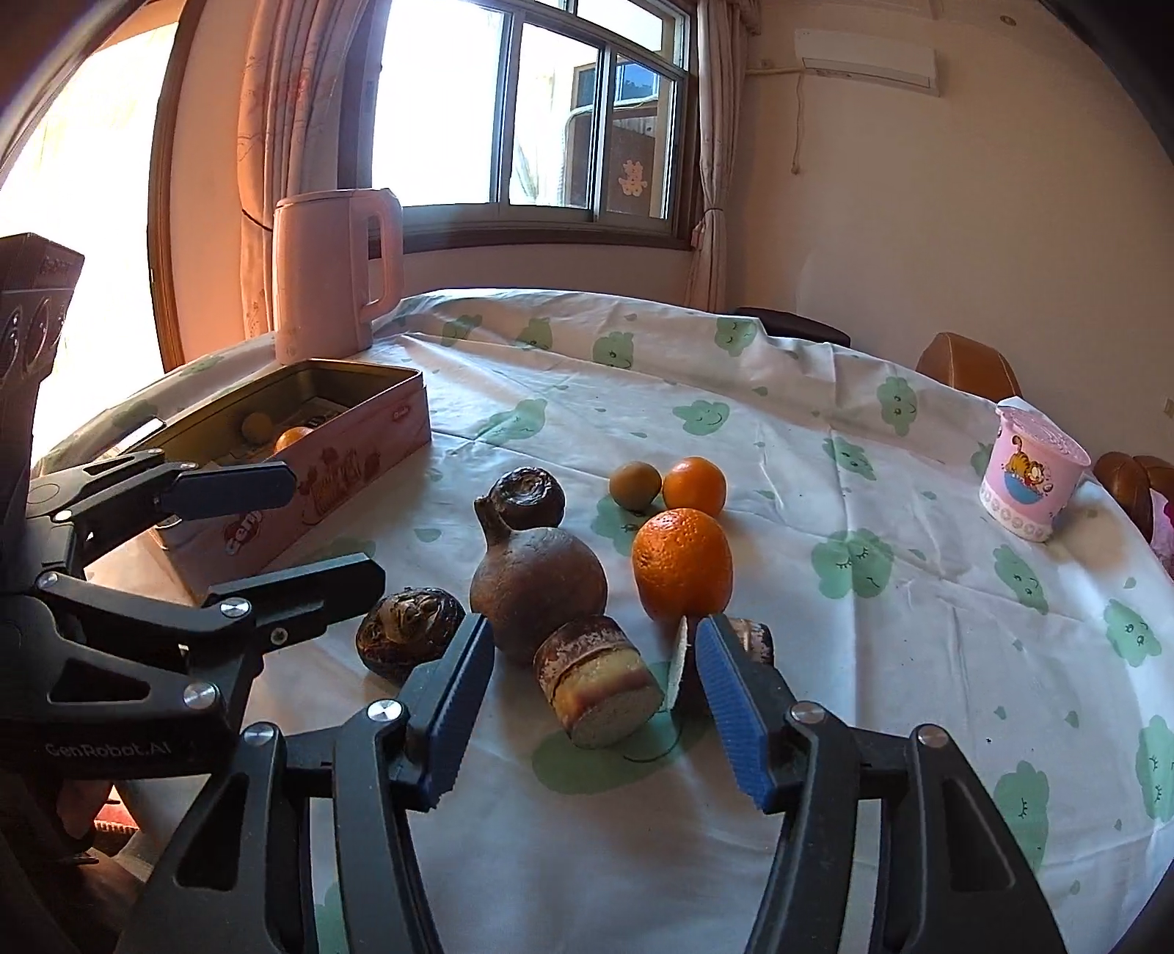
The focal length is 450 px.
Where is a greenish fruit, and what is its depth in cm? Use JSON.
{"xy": [635, 486], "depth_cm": 23.1}
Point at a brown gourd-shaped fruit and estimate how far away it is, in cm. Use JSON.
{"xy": [538, 586], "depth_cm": 13.6}
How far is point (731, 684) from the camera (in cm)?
8.6
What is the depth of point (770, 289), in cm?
219.7
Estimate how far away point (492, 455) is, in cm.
27.7
